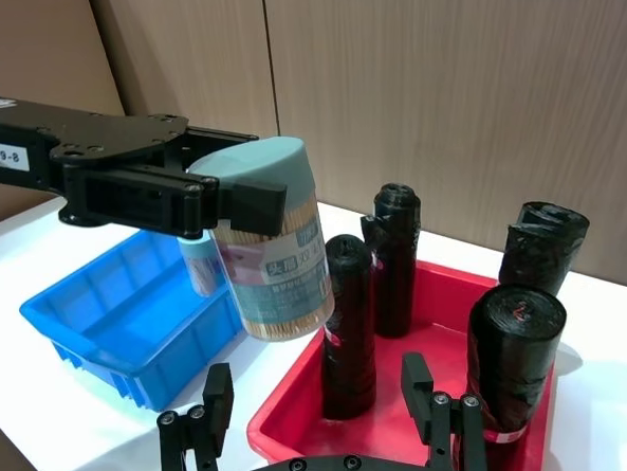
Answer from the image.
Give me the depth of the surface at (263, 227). 15 centimetres.
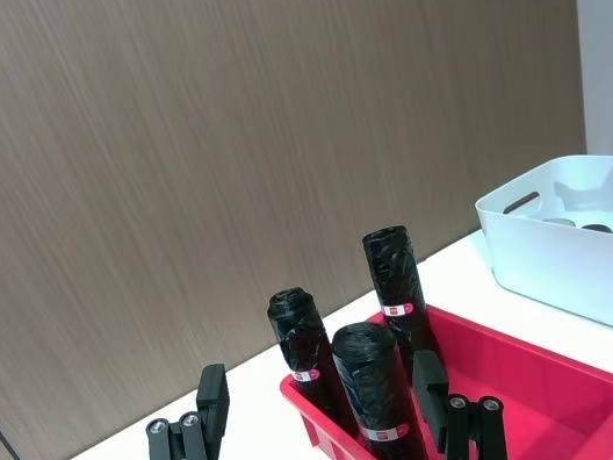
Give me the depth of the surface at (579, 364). 35 centimetres.
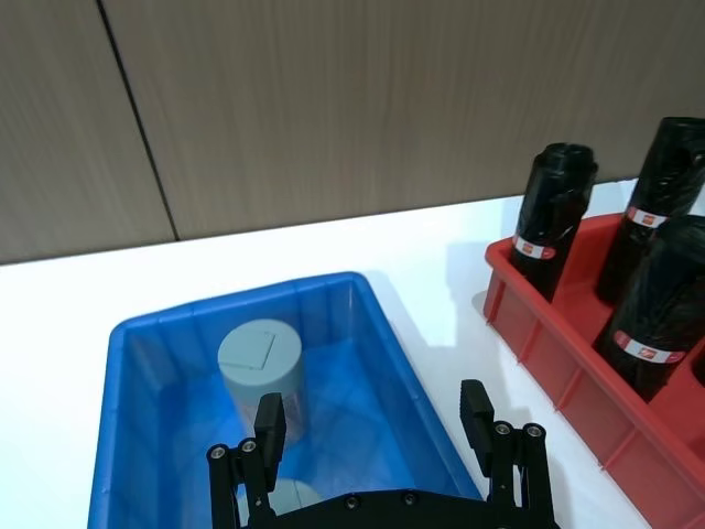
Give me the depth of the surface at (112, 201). 41 centimetres.
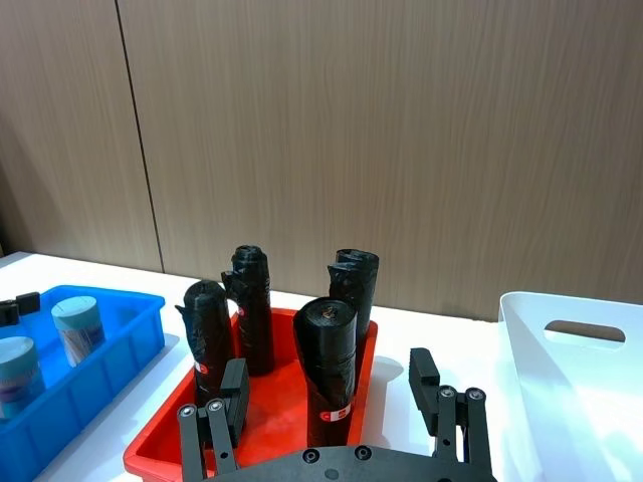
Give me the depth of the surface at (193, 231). 69 centimetres.
